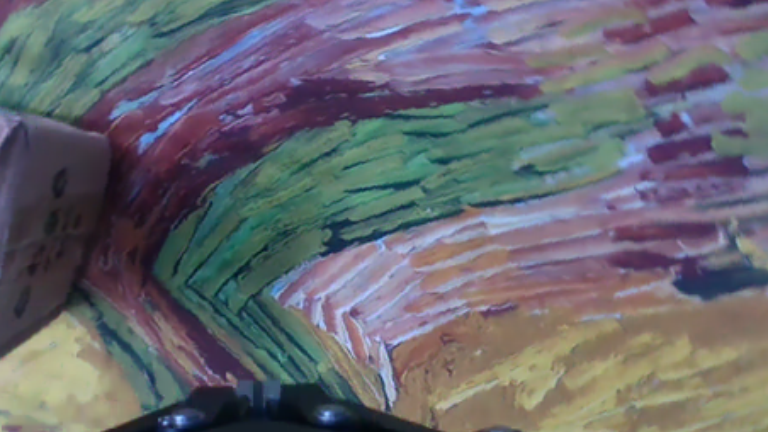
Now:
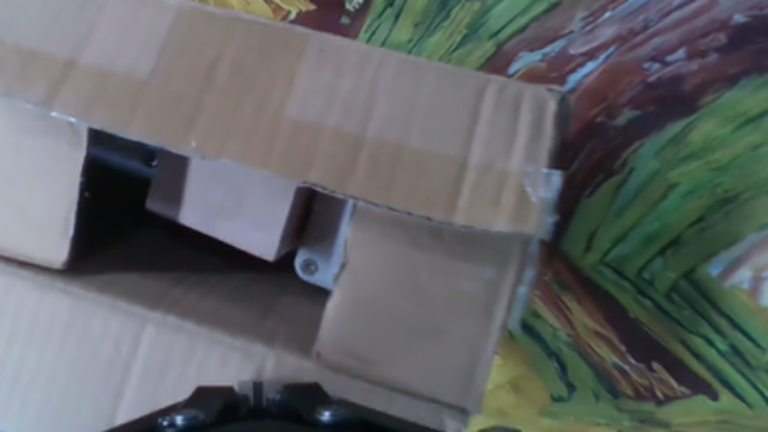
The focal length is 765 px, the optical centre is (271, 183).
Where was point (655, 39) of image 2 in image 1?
[228, 96]
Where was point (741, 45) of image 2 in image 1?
[296, 103]
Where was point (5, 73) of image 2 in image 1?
out of view
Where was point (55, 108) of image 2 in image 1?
out of view
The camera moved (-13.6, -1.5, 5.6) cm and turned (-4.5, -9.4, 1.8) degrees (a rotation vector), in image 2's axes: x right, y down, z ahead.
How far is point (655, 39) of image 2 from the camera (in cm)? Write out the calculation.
Same point in image 1: (228, 96)
Lens distortion: small
Corrected for the turn = (228, 96) rotated by (4.5, 9.4, -1.8) degrees = (350, 33)
Shift in x = 350 - 655 = -305 px
Pixels from centre = 350 - 271 = 79 px
Depth = (focal length * move right - pixels from centre * move ahead) / shift = (765 * (-13.6) - 79 * 5.6) / (-305) = (-10404 - 442.4) / (-305) = -10846.4 / (-305) = 35.6 cm
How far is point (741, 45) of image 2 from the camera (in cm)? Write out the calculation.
Same point in image 1: (296, 103)
Lens distortion: small
Corrected for the turn = (296, 103) rotated by (4.5, 9.4, -1.8) degrees = (421, 37)
Shift in x = 421 - 741 = -320 px
Pixels from centre = 421 - 271 = 150 px
Depth = (focal length * move right - pixels from centre * move ahead) / shift = (765 * (-13.6) - 150 * 5.6) / (-320) = (-10404 - 840) / (-320) = -11244 / (-320) = 35.1 cm
